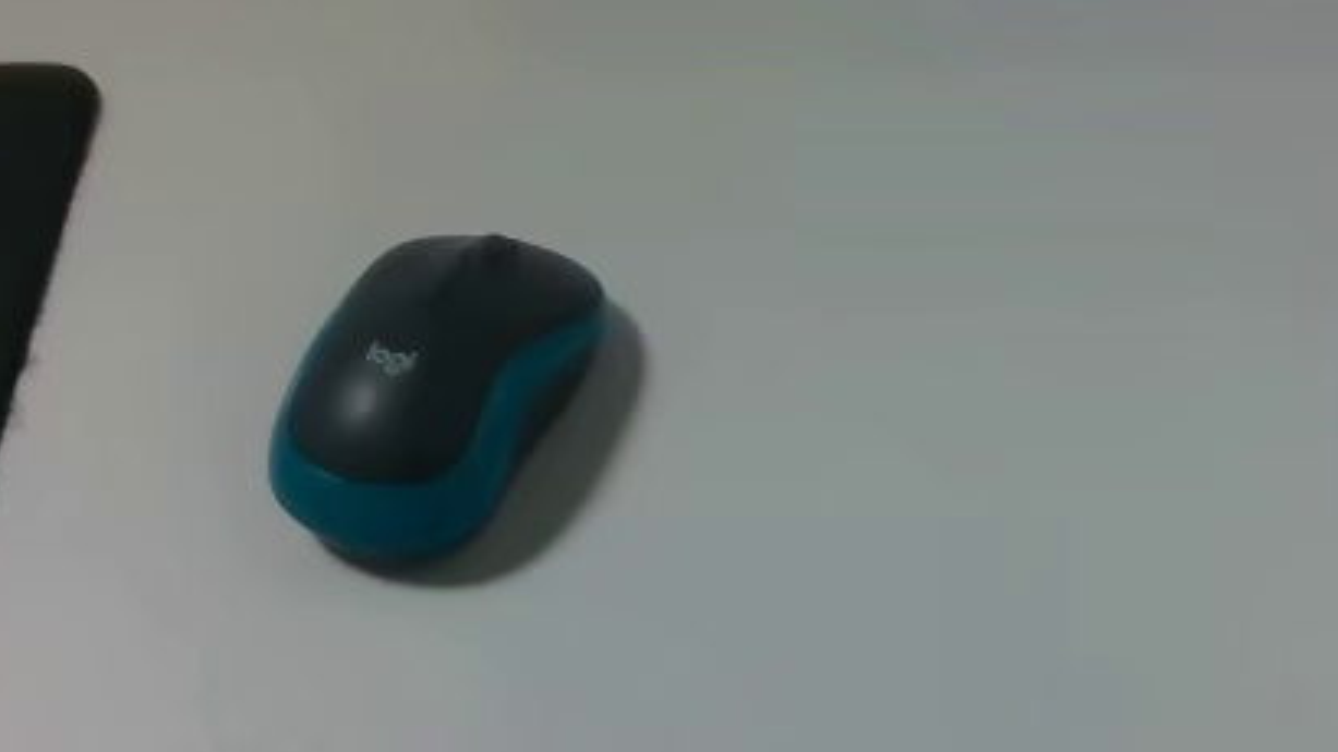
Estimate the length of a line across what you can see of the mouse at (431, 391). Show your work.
Real span ≈ 5.6 cm
Endpoints: (327, 319), (526, 456)
Apparent span = √((526 − 327)² + (456 − 319)²) = 242 px
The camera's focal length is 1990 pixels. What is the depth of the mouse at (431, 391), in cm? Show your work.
Distance = focal length × real span / apparent span = 1990 × 5.6 / 242 = 46.0 cm
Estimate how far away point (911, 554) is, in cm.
46.4
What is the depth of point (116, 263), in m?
0.526
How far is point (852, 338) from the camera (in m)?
0.509
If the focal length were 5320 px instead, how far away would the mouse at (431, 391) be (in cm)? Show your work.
Distance = focal length × real span / apparent span = 5320 × 5.6 / 242 = 123.1 cm
